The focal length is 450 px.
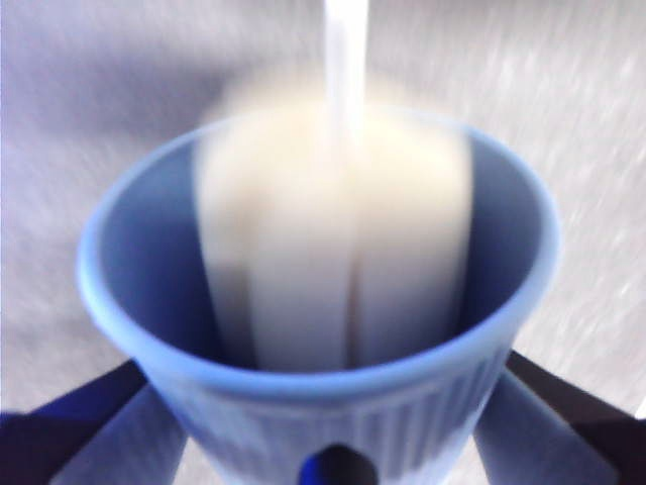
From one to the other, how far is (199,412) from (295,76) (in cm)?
12.1

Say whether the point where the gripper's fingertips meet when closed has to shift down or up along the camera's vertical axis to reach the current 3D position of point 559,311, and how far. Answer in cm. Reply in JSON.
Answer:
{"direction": "down", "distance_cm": 3.3}

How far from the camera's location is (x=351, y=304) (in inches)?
5.13

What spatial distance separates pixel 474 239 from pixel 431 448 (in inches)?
2.72

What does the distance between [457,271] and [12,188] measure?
126mm

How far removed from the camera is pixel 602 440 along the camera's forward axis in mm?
58

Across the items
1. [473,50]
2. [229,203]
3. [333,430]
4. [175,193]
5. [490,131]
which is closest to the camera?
[333,430]

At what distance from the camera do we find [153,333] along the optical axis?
0.315ft

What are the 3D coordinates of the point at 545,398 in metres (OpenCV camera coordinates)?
(0.035, 0.026, 0.074)

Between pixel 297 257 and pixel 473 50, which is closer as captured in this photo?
pixel 297 257

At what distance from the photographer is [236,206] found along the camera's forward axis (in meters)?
0.13

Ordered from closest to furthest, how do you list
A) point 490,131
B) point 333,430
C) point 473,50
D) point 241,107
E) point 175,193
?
point 333,430 < point 175,193 < point 241,107 < point 473,50 < point 490,131

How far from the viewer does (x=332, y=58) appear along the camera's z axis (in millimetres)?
161

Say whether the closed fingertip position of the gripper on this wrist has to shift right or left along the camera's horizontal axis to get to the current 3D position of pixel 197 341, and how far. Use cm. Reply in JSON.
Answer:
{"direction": "left", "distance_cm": 3.5}

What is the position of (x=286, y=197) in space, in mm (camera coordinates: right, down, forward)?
(-13, -13, 136)

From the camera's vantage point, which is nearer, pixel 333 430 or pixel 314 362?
pixel 333 430

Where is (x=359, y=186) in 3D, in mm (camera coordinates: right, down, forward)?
(9, -16, 136)

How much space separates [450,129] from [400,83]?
0.276 ft

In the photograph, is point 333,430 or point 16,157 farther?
point 16,157

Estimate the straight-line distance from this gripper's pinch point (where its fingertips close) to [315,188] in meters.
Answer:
0.04

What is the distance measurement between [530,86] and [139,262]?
8.40 inches

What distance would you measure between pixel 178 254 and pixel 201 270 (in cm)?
1.2

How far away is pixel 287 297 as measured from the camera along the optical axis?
130 mm

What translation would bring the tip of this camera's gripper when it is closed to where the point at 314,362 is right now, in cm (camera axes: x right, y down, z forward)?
(-0.4, 0.6, -1.5)

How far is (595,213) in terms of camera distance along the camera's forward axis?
0.34m

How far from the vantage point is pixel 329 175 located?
138 millimetres

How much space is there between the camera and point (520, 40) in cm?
21.3
